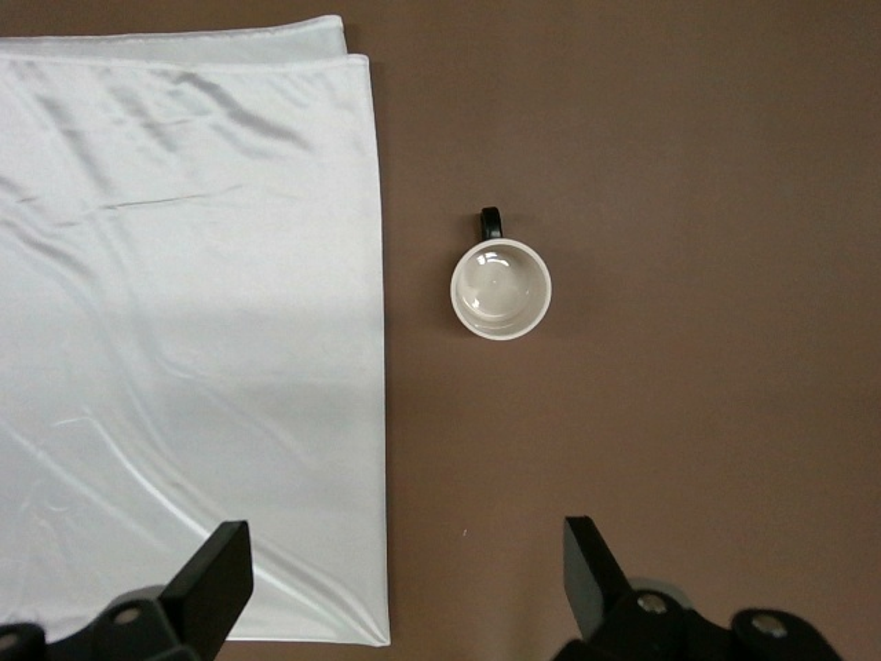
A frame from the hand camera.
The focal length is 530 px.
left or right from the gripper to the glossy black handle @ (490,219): right
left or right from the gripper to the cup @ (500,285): right
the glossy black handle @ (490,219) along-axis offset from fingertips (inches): 14.9
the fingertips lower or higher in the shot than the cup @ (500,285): lower
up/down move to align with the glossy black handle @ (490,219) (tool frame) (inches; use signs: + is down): -5.0
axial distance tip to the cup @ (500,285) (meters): 0.427
